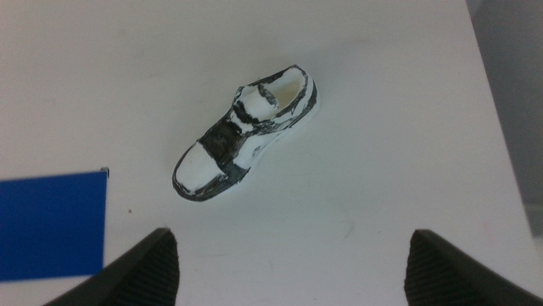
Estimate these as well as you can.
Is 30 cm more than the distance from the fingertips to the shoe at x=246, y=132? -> Yes.
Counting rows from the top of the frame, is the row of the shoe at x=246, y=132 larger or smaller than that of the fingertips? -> Smaller.
